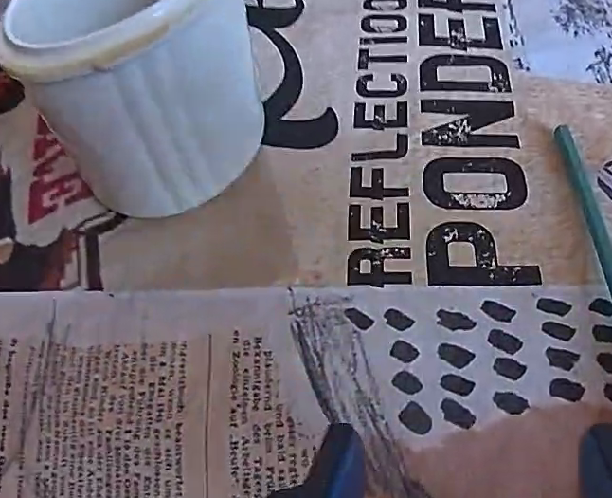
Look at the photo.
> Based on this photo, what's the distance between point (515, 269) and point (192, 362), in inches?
4.8 in
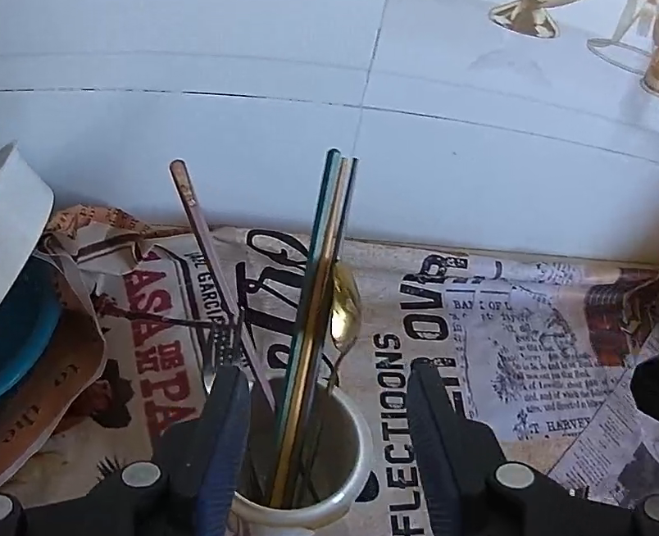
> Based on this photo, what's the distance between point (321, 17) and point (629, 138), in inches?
11.0 in
